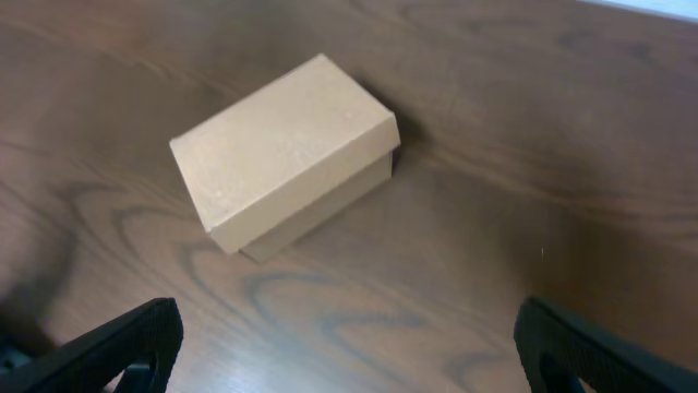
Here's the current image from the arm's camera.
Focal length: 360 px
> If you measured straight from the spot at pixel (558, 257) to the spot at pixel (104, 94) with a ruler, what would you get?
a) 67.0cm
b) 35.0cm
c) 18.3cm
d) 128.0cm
a
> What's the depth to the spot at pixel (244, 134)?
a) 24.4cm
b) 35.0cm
b
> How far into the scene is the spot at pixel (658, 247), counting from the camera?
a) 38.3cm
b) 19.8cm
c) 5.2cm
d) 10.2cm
a
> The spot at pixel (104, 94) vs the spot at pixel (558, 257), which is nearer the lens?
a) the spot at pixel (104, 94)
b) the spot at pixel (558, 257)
b
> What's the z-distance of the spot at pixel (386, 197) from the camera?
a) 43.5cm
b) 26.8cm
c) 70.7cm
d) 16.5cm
a
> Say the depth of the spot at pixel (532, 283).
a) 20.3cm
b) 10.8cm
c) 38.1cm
c
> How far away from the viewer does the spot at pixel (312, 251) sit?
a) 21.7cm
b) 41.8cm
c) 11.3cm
b
